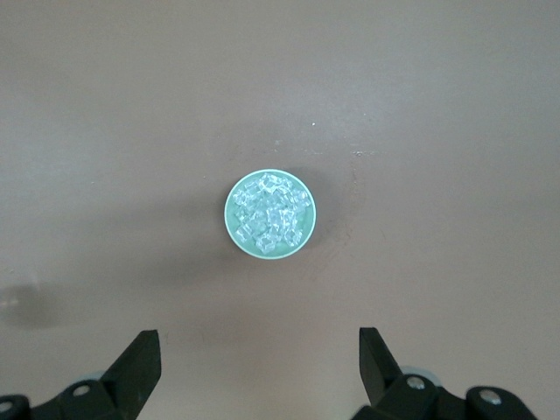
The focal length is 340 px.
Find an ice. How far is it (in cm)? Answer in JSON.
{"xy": [270, 216], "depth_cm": 51.1}
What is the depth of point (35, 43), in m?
0.509
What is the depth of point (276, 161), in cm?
53.5
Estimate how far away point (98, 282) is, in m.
0.577
